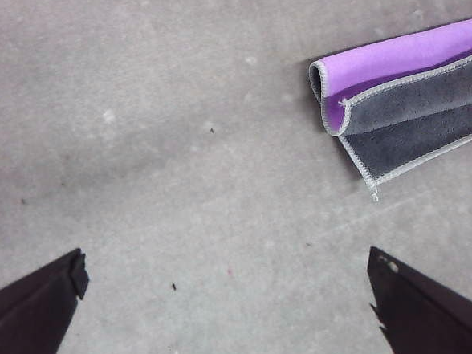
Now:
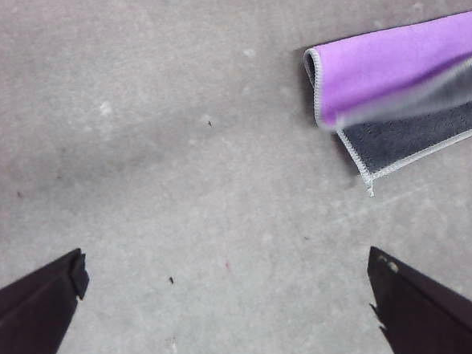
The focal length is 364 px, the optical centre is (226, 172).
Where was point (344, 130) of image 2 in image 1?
[347, 136]
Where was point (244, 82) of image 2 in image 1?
[246, 89]
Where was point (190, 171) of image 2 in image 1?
[193, 177]
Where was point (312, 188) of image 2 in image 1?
[314, 194]
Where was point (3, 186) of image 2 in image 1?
[7, 193]
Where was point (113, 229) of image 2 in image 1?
[116, 236]
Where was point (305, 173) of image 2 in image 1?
[307, 180]
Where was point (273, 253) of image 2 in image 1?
[275, 259]
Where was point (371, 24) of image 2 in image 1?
[372, 31]
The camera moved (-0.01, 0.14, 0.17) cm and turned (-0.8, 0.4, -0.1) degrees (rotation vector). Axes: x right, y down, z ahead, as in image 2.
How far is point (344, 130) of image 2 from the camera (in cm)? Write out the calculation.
Match in image 1: (347, 136)
Lens distortion: small
Corrected for the turn = (347, 136) rotated by (0.8, -0.4, 0.1) degrees = (344, 131)
Disparity in y = 131 − 130 = 1 px, too small to triangulate
Depth by eye ≈ 30.8 cm
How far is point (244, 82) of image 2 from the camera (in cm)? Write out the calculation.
Match in image 1: (246, 89)
Lens distortion: small
Corrected for the turn = (246, 89) rotated by (0.8, -0.4, 0.1) degrees = (244, 84)
Disparity in y = 84 − 82 = 2 px, too small to triangulate
Depth by eye ≈ 30.5 cm
